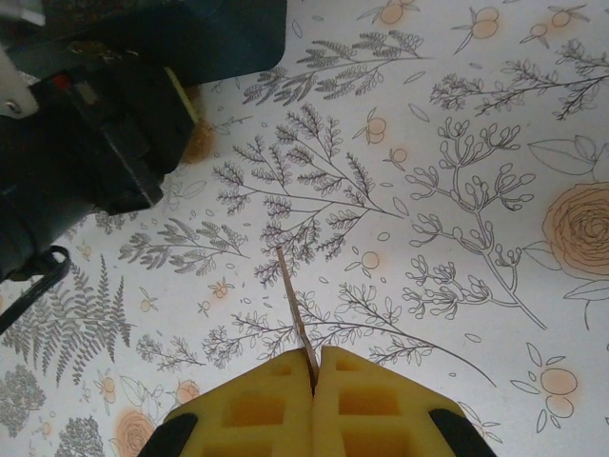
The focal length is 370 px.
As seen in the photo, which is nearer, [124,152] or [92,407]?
[124,152]

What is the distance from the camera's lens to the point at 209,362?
0.23m

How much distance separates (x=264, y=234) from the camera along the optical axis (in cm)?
21.8

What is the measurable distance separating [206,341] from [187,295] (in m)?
0.03

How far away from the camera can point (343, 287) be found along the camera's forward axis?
0.640 ft

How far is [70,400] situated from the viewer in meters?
0.28

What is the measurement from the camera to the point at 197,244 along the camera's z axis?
0.24 meters

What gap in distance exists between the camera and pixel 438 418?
0.199ft

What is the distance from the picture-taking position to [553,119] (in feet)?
0.53

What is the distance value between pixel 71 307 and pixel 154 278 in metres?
0.09

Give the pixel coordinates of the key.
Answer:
(291,298)

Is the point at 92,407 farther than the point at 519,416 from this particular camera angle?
Yes

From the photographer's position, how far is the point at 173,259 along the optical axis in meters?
0.24

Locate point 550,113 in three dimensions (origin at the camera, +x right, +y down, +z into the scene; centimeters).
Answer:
(10.7, -5.0, 16.1)

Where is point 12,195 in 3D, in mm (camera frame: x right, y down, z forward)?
(-116, -13, 144)

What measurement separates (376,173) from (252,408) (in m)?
0.14

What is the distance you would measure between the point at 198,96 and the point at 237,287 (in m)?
0.13

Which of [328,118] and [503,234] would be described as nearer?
[503,234]
